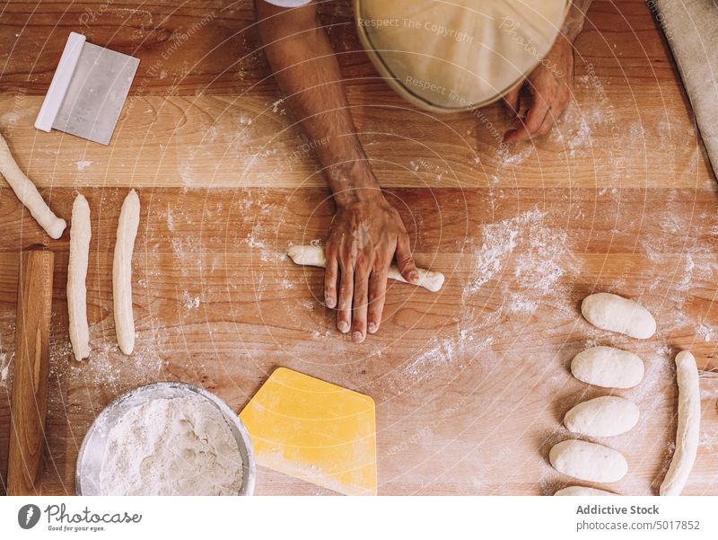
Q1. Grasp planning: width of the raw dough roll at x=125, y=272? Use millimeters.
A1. 23 millimeters

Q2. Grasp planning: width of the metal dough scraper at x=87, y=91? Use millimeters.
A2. 124 millimeters

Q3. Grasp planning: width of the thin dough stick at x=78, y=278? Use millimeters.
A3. 23 millimeters

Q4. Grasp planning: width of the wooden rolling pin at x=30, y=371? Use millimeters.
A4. 41 millimeters

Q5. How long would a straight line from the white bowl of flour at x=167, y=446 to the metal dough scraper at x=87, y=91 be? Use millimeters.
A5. 474 millimeters

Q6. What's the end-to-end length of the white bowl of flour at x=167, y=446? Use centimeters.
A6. 20.6 centimeters

